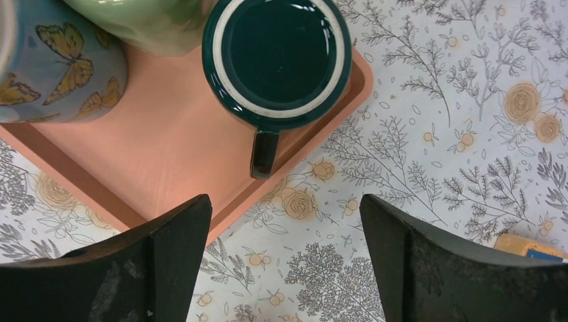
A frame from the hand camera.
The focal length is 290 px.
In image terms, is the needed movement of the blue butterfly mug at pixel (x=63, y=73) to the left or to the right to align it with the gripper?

right

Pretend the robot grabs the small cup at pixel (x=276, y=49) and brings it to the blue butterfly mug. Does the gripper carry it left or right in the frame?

left

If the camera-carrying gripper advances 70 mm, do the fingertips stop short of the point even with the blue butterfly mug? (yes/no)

No.

